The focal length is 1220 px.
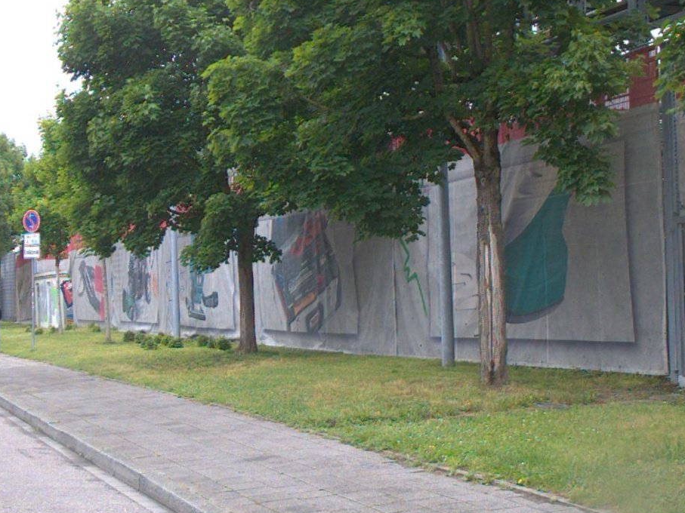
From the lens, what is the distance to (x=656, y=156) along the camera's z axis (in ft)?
51.9

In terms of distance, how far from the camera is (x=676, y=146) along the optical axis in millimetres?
15446

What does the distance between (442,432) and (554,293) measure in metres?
7.34

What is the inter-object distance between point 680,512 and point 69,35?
60.8ft

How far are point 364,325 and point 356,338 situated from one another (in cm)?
53

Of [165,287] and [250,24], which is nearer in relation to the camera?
[250,24]

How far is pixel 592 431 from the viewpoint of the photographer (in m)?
10.8

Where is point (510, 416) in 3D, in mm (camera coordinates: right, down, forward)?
(1687, 1537, 12288)

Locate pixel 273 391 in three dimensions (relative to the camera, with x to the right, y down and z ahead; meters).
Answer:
(-0.95, 1.79, 16.90)

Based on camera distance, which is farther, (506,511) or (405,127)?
(405,127)

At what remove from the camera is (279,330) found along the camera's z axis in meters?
29.0

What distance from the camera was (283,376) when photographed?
63.5 feet

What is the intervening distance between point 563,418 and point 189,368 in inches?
462

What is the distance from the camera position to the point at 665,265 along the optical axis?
15.7 m

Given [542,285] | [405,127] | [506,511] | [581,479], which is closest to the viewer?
[506,511]

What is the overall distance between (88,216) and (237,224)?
380 cm

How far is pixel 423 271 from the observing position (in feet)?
72.4

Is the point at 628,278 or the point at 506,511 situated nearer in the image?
the point at 506,511

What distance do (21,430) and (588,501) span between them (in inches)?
383

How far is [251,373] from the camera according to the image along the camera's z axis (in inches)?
797

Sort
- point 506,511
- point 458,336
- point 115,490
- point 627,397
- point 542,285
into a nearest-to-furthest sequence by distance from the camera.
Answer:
point 506,511 → point 115,490 → point 627,397 → point 542,285 → point 458,336

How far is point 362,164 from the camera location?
16155mm

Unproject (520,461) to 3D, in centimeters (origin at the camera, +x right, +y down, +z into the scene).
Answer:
(137, 151, 947)
